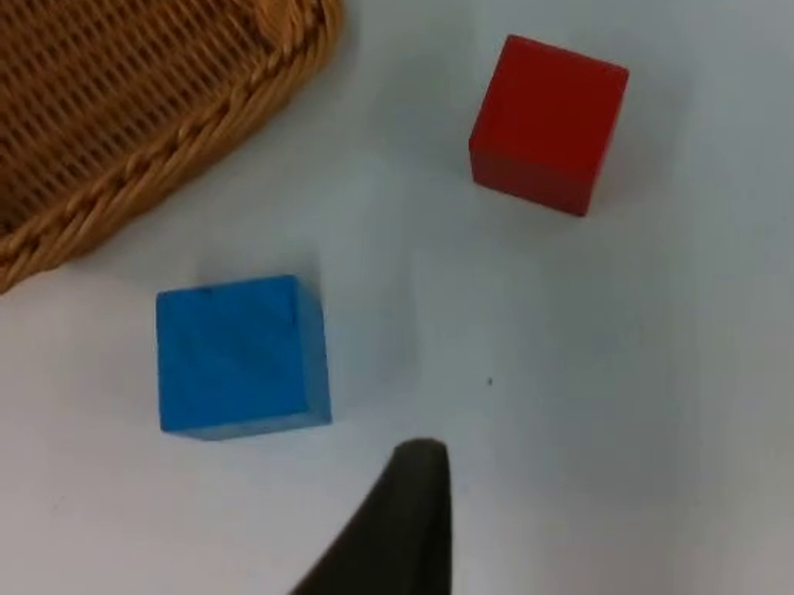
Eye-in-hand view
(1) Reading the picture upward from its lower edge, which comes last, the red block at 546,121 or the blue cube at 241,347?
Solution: The red block.
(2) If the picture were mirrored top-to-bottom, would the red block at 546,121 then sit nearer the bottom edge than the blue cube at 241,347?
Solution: Yes.
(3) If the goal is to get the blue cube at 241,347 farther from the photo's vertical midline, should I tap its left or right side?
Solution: Right.
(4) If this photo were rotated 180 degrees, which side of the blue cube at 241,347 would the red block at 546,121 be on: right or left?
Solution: Left.
